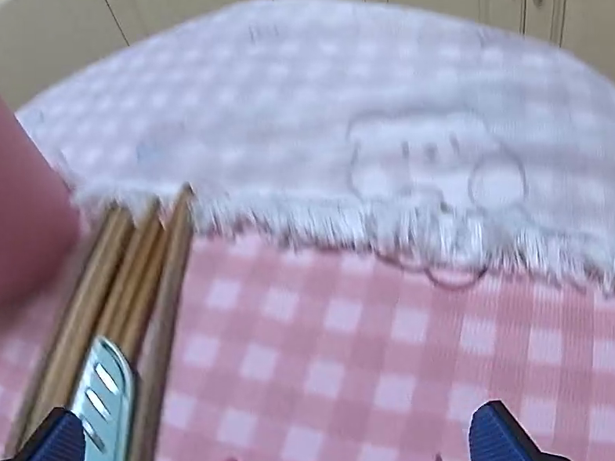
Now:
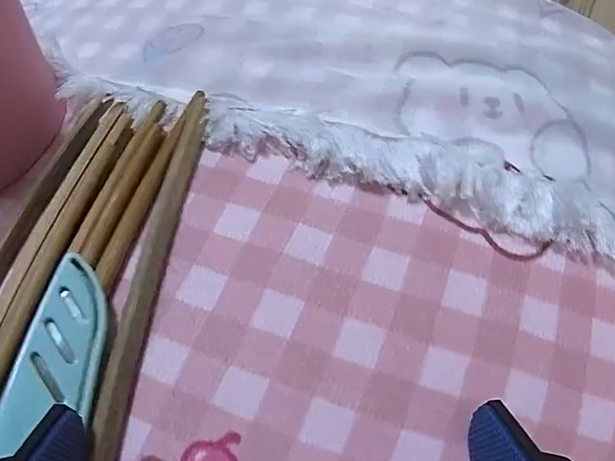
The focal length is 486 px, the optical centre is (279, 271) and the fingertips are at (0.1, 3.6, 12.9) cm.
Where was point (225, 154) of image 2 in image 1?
[210, 237]
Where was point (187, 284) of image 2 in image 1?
[191, 348]
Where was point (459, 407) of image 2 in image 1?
[409, 420]
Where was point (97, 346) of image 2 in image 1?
[127, 406]
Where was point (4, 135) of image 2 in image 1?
[31, 241]
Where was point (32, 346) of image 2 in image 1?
[77, 411]
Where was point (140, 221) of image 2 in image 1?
[150, 303]
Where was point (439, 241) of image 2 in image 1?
[386, 285]
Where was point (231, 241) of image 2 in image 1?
[221, 309]
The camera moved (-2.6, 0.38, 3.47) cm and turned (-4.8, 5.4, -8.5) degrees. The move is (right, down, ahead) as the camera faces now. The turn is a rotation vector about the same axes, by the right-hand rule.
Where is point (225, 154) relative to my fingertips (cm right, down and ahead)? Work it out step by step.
Match in image 1: (210, 237)
Lens distortion: small
Without the rotation = (210, 237) rotated by (4.8, -5.4, 8.5) degrees = (171, 181)
Shift in x = 171 - 225 = -54 px
Pixels from centre = 171 - 279 = -108 px
Depth = (focal length * move right - pixels from centre * move ahead) / shift = (486 * (-2.6) - (-108) * 3.47) / (-54) = (-1263.6 - (-374.76)) / (-54) = -888.84 / (-54) = 16.5 cm
Right of the camera: about -1.9 cm
Down from the camera: about -4.1 cm
From the fingertips = (right, down, depth) - fingertips = (-1.9, -4.1, 16.5) - (0.1, 3.6, 12.9) = (-2.0, -7.7, 3.6) cm
If I closed now, would that point be between the fingertips? no
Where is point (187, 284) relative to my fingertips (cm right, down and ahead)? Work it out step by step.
Match in image 1: (191, 348)
Lens distortion: small
Without the rotation = (191, 348) rotated by (4.8, -5.4, 8.5) degrees = (136, 291)
Shift in x = 136 - 187 = -51 px
Pixels from centre = 136 - 279 = -143 px
Depth = (focal length * move right - pixels from centre * move ahead) / shift = (486 * (-2.6) - (-143) * 3.47) / (-51) = (-1263.6 - (-496.21)) / (-51) = -767.39 / (-51) = 15.0 cm
Right of the camera = (x - centre x) * depth / focal length = (187 - 279) * 15.0 / 486 = -2.8 cm
Down from the camera = (y - centre y) * depth / focal length = (284 - 271) * 15.0 / 486 = 0.4 cm
From the fingertips = (right, down, depth) - fingertips = (-2.8, 0.4, 15.0) - (0.1, 3.6, 12.9) = (-2.9, -3.2, 2.1) cm
If I closed now, would that point be between the fingertips? no
